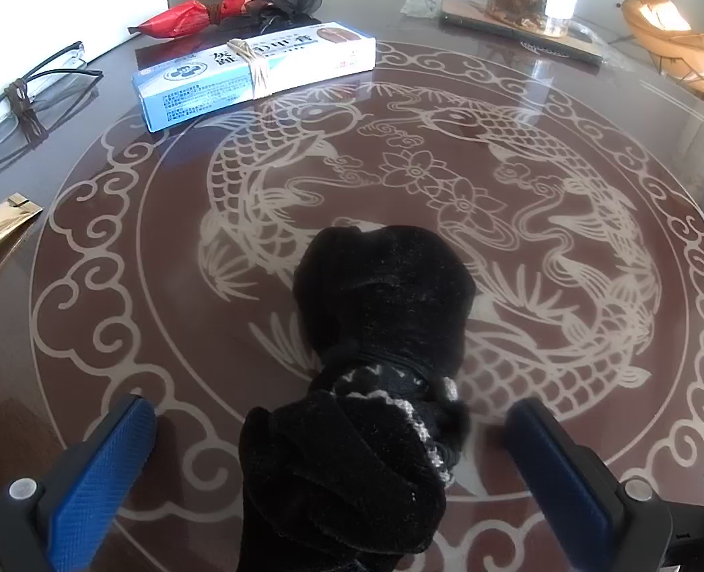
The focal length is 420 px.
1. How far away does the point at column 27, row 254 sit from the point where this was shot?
143 millimeters.
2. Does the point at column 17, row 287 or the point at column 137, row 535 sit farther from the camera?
The point at column 17, row 287.
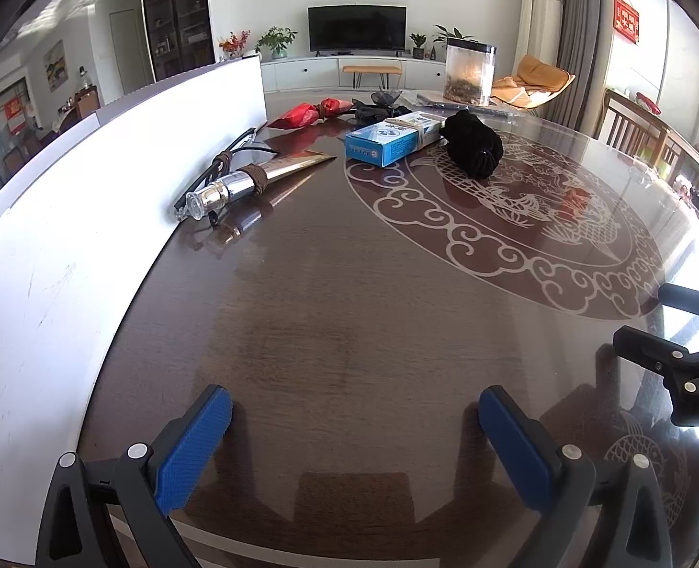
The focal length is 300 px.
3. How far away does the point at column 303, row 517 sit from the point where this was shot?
82 millimeters.
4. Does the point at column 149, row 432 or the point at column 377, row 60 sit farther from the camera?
The point at column 377, row 60.
